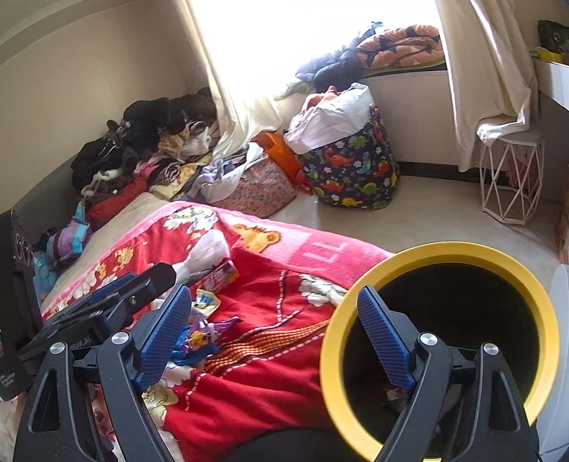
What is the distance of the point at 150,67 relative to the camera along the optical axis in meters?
1.88

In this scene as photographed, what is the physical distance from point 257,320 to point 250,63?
1.75 m

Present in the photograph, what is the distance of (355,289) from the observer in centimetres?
26.8

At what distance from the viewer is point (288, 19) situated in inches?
54.06

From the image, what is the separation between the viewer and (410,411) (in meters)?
0.05

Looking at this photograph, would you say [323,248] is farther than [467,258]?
Yes

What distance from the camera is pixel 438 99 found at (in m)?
0.94

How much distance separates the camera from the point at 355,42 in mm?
1087

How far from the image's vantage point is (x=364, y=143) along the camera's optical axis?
41.23 inches

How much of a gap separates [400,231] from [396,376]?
1.11 m

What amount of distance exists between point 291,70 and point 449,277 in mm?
1864

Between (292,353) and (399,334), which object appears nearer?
(399,334)

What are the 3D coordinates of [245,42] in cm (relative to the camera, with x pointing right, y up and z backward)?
(-28.4, 142.0, -142.9)

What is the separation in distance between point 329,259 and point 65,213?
2136 mm

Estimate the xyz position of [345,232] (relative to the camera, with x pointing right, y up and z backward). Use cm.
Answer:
(30.2, -0.9, -119.8)

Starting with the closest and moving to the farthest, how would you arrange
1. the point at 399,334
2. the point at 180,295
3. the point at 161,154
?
the point at 399,334, the point at 180,295, the point at 161,154

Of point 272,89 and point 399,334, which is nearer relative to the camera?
point 399,334

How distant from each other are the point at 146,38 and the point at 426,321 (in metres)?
3.17

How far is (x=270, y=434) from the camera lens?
195mm

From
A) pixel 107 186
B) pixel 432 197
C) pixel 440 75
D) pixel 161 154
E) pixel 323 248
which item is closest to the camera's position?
pixel 323 248

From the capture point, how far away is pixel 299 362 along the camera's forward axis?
25.3 centimetres

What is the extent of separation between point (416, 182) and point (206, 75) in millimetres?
1878

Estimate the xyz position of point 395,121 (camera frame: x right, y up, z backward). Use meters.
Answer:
(0.641, 0.618, -1.198)
